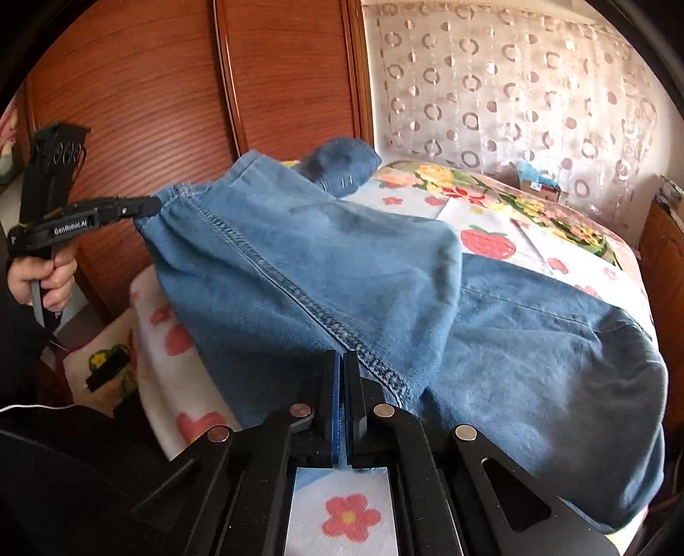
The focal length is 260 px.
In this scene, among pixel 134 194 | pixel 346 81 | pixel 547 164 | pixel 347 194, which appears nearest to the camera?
pixel 347 194

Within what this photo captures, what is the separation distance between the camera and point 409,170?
1.367 metres

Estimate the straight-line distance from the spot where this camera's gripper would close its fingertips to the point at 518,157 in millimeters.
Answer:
2186

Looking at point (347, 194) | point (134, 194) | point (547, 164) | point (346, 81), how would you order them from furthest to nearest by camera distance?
point (547, 164)
point (346, 81)
point (134, 194)
point (347, 194)

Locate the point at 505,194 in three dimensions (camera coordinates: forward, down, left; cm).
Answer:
(116.3, -51.8, -88.6)

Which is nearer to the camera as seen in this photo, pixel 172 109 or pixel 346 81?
pixel 172 109

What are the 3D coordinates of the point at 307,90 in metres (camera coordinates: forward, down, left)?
(0.944, -0.888, 0.135)

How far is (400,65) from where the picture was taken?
1576 millimetres

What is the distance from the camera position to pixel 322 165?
0.514 m

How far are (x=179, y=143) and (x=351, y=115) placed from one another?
92.3cm

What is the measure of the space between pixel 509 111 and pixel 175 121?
2.041 metres

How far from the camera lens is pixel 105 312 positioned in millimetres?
622

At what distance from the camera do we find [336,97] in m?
1.082

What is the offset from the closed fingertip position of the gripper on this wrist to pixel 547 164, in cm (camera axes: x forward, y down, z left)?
(123.3, -97.2, -153.0)

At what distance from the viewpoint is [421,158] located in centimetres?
205.5

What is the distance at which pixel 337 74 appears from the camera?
3.312ft

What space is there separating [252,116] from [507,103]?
175.7 cm

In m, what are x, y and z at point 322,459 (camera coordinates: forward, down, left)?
(0.067, 0.048, 0.004)

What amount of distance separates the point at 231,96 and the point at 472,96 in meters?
1.740

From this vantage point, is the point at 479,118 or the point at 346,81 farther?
the point at 479,118

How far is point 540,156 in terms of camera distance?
54.13 inches

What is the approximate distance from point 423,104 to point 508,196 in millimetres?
1187

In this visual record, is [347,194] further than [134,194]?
No

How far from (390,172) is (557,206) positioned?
981 millimetres

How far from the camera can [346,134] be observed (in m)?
1.245

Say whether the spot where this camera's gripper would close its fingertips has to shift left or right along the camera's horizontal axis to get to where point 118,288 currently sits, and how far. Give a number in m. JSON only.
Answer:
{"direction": "left", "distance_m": 0.687}
